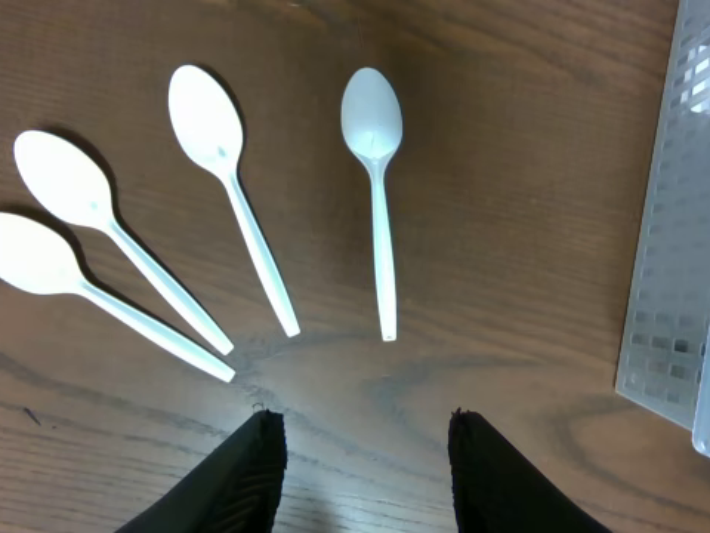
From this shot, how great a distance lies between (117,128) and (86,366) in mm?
143

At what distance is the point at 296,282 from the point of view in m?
0.292

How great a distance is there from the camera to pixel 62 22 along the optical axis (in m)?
0.291

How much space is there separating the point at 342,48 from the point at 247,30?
5.9 centimetres

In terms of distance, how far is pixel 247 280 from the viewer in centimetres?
29.0

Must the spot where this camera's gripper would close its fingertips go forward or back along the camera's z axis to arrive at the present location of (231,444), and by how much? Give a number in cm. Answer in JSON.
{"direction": "back", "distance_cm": 1.8}

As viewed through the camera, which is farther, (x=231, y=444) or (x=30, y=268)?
(x=30, y=268)

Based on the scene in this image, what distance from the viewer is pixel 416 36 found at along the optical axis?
303 mm

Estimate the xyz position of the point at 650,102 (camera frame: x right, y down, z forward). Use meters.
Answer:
(0.194, -0.107, 0.310)

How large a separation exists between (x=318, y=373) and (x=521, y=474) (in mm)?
231

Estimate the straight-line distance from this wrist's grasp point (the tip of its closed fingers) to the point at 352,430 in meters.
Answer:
0.205

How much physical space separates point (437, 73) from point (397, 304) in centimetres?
14.8

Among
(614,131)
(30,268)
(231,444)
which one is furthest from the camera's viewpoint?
(614,131)

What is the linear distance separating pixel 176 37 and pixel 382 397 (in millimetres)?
253

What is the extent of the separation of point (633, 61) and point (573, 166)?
3.27 inches

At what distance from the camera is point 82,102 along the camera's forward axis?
0.290 metres

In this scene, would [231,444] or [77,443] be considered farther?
[77,443]

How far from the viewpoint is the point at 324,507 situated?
287 millimetres

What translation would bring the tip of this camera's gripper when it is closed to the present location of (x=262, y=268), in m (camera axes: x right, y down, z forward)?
(-0.056, -0.033, 0.194)

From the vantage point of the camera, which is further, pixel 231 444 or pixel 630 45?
pixel 630 45

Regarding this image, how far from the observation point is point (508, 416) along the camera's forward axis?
0.295 m

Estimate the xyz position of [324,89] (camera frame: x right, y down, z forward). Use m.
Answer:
(-0.019, -0.110, 0.298)

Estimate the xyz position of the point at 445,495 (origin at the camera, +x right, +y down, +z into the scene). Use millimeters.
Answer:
(56, 140, 292)

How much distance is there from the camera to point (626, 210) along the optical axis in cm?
30.5

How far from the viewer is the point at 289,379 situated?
0.289 metres

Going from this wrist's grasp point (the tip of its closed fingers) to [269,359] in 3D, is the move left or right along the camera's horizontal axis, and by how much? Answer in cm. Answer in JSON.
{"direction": "left", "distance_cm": 5.1}

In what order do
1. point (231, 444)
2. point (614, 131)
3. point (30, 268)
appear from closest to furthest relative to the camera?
1. point (231, 444)
2. point (30, 268)
3. point (614, 131)
